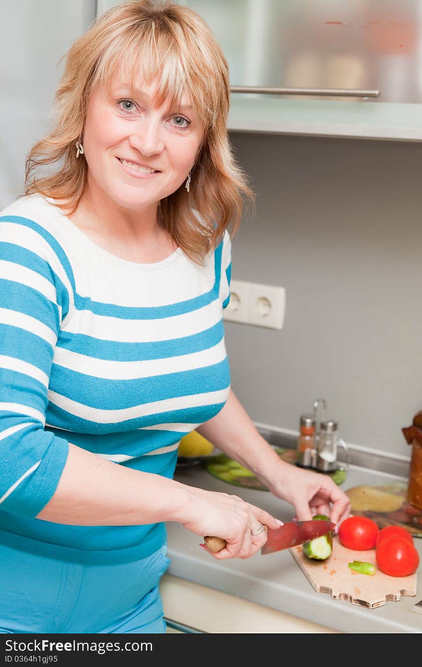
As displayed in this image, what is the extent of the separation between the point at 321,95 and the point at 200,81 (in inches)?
11.8

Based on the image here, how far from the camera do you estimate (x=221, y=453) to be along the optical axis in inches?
62.3

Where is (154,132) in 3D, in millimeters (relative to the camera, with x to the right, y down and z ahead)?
(-73, -259, 944)

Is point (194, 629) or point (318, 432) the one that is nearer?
point (194, 629)

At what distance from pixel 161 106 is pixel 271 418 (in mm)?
930

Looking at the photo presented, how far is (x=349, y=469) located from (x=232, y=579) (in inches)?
20.5

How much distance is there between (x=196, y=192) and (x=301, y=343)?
22.3 inches

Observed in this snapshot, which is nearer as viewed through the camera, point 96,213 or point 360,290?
point 96,213

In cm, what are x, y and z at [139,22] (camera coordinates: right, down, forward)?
(-9, -40, 94)

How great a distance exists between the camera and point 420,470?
4.45 feet

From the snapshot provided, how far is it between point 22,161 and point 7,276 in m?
0.43

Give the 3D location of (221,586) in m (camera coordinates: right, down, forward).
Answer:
(0.02, 0.40, 1.15)

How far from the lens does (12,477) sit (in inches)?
31.3

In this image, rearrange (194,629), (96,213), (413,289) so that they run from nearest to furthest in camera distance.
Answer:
(96,213) → (194,629) → (413,289)

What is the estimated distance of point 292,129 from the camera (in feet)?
3.94

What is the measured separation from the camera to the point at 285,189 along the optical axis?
62.4 inches

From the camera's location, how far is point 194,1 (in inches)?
51.8

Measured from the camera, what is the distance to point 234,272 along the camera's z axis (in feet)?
5.54

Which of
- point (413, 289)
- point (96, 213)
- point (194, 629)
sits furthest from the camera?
point (413, 289)

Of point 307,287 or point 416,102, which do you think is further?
point 307,287

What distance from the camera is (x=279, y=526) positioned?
1.06 m

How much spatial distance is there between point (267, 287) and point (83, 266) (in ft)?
2.48

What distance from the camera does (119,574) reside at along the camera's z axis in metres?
1.06
